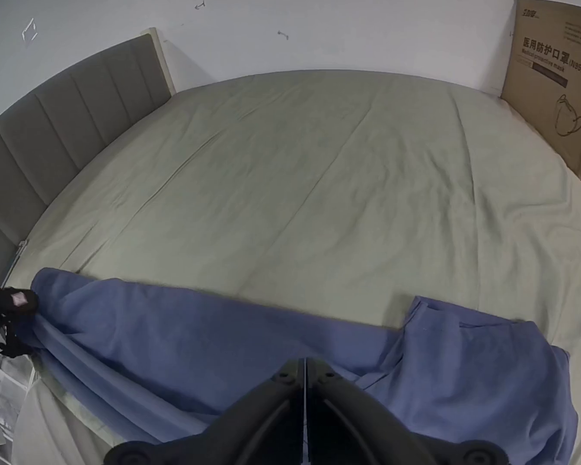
How far off is point [174, 232] from whoever took this picture? Roughly is fine. Don't use digits. -> twelve inches
How far off is point [285, 238] from whoever took this picture? Roughly is fine. Don't use digits. -> eleven inches
How far off is point [311, 336] from whoever took this picture? Roughly is fine. Don't use digits. -> eight inches
How far off is point [462, 153] from whoever took this picture? Roughly is fine. Don't use digits. -> fourteen inches
How far off is point [317, 239] from whoever took this picture? Roughly is fine. Don't use digits. -> eleven inches
How far off is point [489, 262] from whoever took this picture? Roughly is fine. Don't use digits. -> eight inches
Work out how far point [174, 232] is from point [489, 262]. Roughly is fine. Don't use digits. -> fifteen inches
Kindly provide the distance between point [285, 238] and point [179, 456]. Roughly is fine. Don't use digits. -> nine inches
